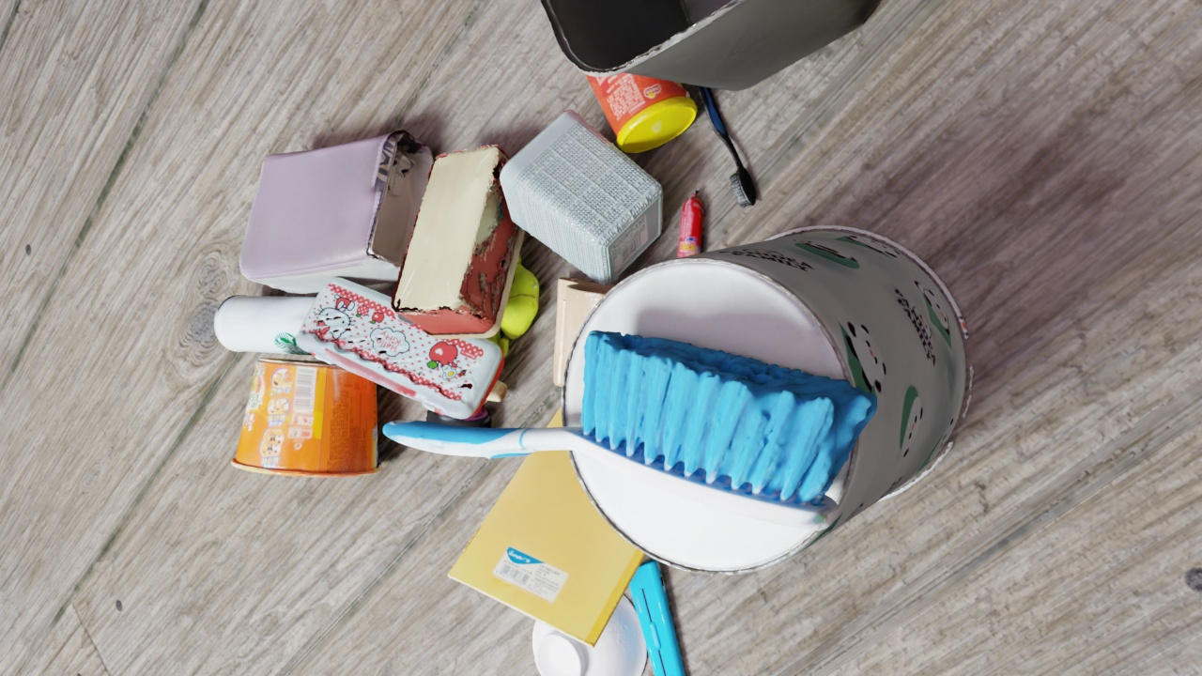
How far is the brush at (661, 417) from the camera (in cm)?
49.1
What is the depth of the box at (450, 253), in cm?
78.2
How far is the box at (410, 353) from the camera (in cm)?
82.1
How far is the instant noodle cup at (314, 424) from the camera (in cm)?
90.4
